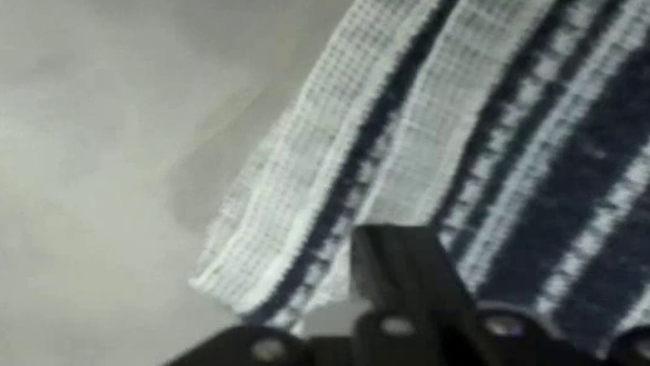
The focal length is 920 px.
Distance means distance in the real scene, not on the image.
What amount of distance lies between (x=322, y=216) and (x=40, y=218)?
0.225 feet

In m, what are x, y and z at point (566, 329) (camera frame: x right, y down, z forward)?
(0.052, 0.032, 0.205)

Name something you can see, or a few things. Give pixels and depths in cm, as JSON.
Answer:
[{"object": "white hem", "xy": [436, 67], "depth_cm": 18.3}]

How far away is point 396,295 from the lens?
0.462ft

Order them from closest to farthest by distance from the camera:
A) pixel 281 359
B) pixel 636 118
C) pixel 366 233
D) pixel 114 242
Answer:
1. pixel 281 359
2. pixel 366 233
3. pixel 636 118
4. pixel 114 242

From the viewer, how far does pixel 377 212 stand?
0.636 feet

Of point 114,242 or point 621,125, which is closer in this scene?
point 621,125

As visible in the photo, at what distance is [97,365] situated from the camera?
230 mm

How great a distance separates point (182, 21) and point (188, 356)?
93mm

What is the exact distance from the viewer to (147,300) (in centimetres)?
22.1

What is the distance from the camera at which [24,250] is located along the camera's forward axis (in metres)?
0.216

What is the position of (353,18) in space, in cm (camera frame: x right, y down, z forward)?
(0.5, -3.3, 18.3)

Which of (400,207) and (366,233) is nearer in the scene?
(366,233)

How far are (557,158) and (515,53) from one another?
0.96 inches

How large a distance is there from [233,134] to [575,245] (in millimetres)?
76

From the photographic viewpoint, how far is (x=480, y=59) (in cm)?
18.3

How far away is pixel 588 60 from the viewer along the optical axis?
18.2 centimetres

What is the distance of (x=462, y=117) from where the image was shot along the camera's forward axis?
18.7 centimetres
